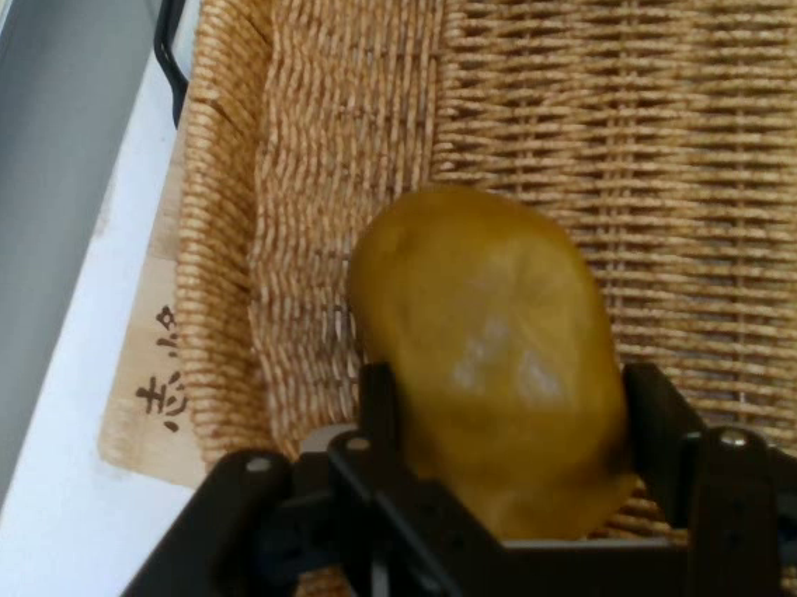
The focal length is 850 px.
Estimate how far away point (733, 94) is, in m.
0.234
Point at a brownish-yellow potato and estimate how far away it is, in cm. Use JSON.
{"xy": [473, 292], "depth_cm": 17.2}
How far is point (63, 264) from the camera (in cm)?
53.2
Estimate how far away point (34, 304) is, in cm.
51.2
